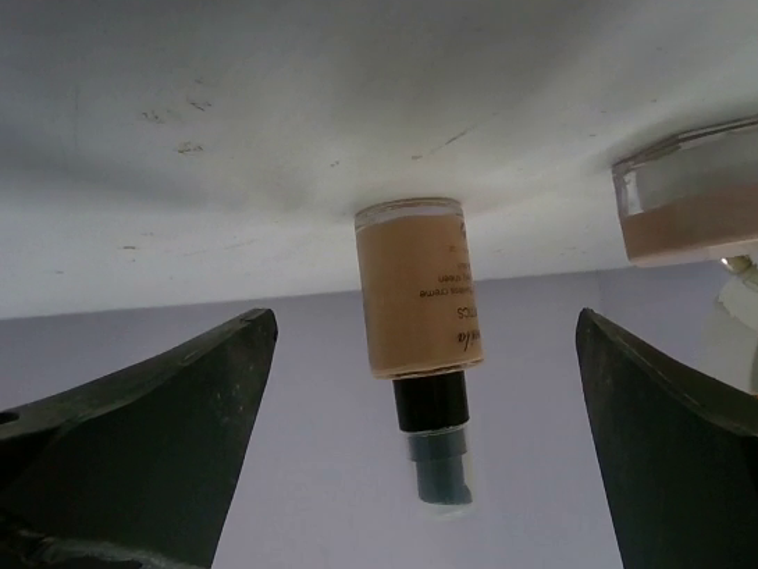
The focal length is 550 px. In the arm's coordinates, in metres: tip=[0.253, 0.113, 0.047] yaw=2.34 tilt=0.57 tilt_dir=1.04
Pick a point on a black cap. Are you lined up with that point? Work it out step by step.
Black cap: pixel (433, 402)
Going straight down, the gripper lands at: (402, 173)
Gap right in the image ≈ -0.002 m
Gap up in the image ≈ -0.021 m
Image right, in the arm's axes = (cos(yaw), sin(yaw)) = (cos(2.34), sin(2.34)) = (-0.696, 0.718)
Image up, in the arm's axes = (-sin(yaw), cos(yaw)) = (-0.718, -0.696)
Move = gap right · image right + gap up · image up = -0.002 · (-0.696, 0.718) + (-0.021) · (-0.718, -0.696) = (0.016, 0.013) m
Goal = tip + move = (0.253, 0.113) + (0.016, 0.013) = (0.269, 0.126) m
Distance to move = √(0.016² + 0.013²) = 0.021 m
Lined up (within 0.02 m)? 0.021 ≥ 0.02, so no
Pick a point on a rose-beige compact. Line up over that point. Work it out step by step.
Rose-beige compact: pixel (747, 187)
Going straight down, the gripper lands at: (402, 173)
Gap right in the image ≈ 0.080 m
Gap up in the image ≈ 0.027 m (measured parallel to the ground, though from here the point appears below the landing spot)
Image right, in the arm's axes = (cos(yaw), sin(yaw)) = (cos(2.34), sin(2.34)) = (-0.696, 0.718)
Image up, in the arm's axes = (-sin(yaw), cos(yaw)) = (-0.718, -0.696)
Move = gap right · image right + gap up · image up = 0.080 · (-0.696, 0.718) + 0.027 · (-0.718, -0.696) = (-0.075, 0.039) m
Goal = tip + move = (0.253, 0.113) + (-0.075, 0.039) = (0.178, 0.152) m
Distance to move = √((-0.075)² + 0.039²) = 0.085 m
Lined up already (within 0.02 m)? 0.085 ≥ 0.02, so no
